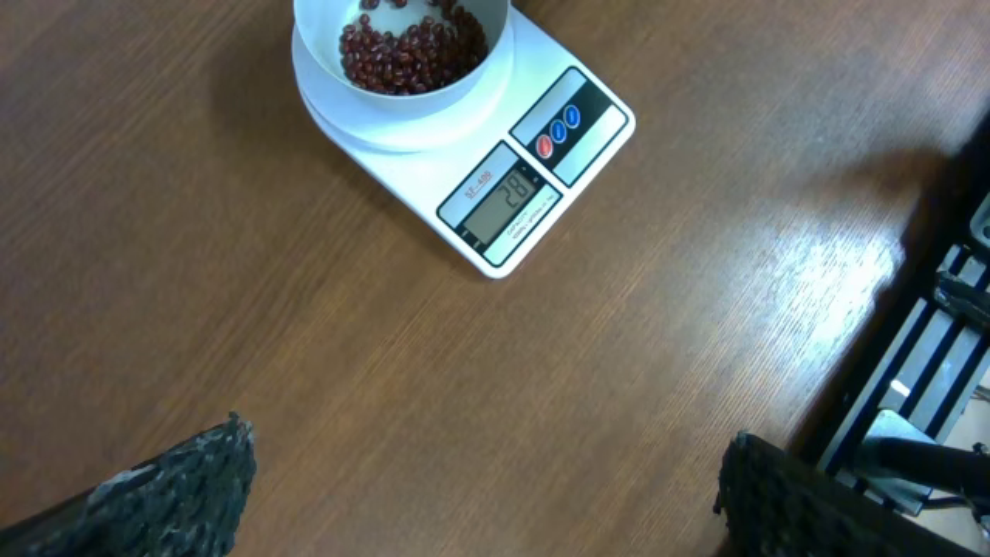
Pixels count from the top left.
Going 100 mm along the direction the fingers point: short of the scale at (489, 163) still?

Yes

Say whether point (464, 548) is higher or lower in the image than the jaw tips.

Point (464, 548) is lower in the image.

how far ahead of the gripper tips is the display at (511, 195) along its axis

25.1 cm.

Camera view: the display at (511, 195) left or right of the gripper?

The answer is right.

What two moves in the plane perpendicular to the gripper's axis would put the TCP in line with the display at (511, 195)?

It's 1.0 cm right and 2.4 cm down in the gripper's frame.

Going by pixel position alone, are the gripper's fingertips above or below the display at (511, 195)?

In the photo, the gripper's fingertips are below the display at (511, 195).

